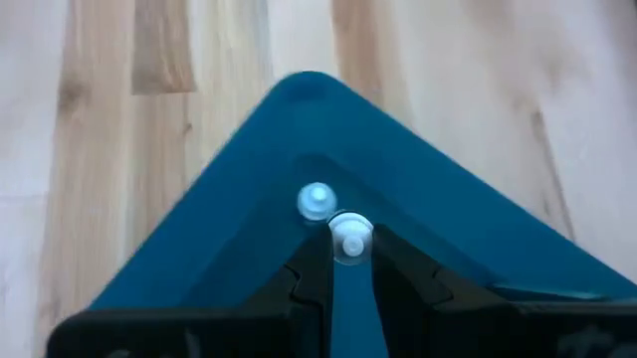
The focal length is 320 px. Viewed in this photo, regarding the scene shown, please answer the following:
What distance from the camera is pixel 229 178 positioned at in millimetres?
143

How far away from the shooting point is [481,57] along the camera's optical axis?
0.724 ft

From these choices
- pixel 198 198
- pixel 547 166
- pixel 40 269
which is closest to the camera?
pixel 198 198

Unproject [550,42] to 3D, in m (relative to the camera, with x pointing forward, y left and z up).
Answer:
(0.227, -0.164, 0.098)

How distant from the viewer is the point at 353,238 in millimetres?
103

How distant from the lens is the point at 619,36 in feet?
0.760

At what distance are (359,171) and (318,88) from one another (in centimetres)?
6.5

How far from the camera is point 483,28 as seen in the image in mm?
226

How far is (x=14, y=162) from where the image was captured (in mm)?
186

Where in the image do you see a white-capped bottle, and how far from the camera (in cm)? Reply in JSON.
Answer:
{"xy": [349, 239], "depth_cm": 10.3}

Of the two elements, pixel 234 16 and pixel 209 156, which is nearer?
pixel 209 156

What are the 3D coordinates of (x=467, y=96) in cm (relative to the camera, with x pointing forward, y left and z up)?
(21.3, -9.8, 5.6)

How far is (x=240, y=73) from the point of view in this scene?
207 millimetres

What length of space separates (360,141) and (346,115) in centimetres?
1.8

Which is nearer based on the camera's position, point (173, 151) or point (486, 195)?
point (486, 195)

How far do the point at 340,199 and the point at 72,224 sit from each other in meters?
0.152

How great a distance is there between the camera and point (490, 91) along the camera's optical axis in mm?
215

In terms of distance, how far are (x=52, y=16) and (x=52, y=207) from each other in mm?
127
